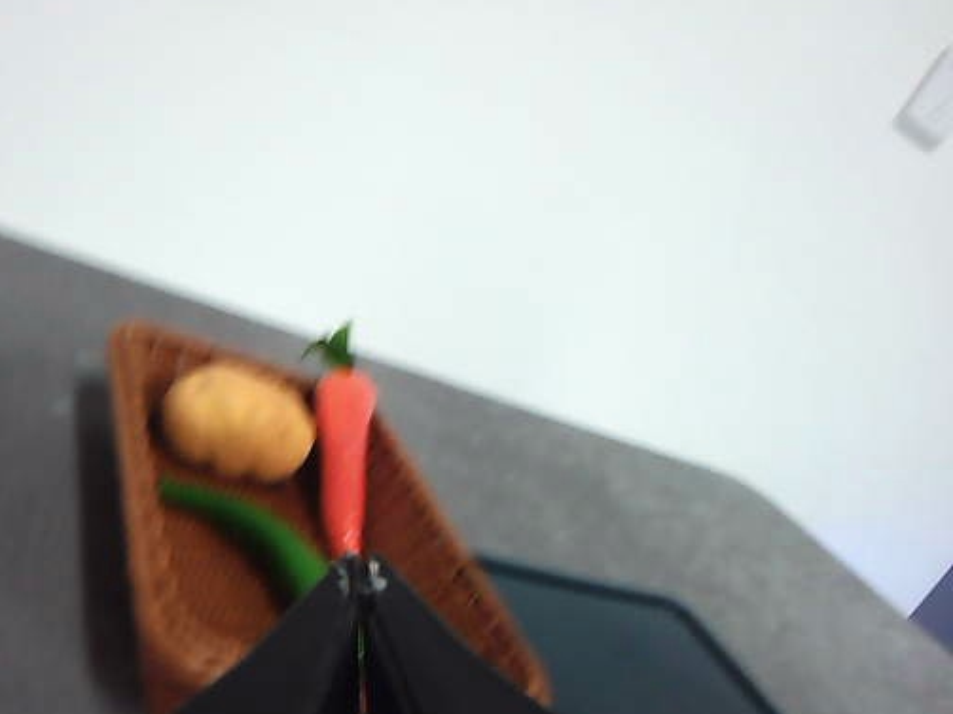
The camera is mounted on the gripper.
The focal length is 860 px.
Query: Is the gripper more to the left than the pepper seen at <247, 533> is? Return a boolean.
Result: false
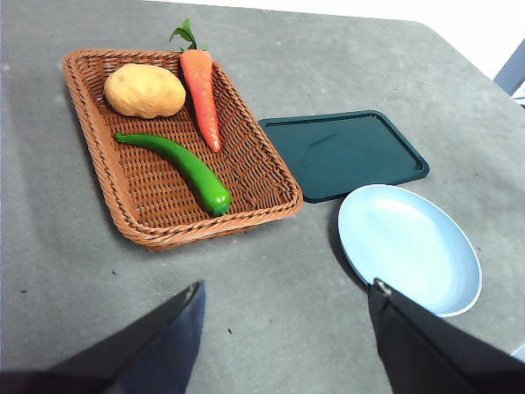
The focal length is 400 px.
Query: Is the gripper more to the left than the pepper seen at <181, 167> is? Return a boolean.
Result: false
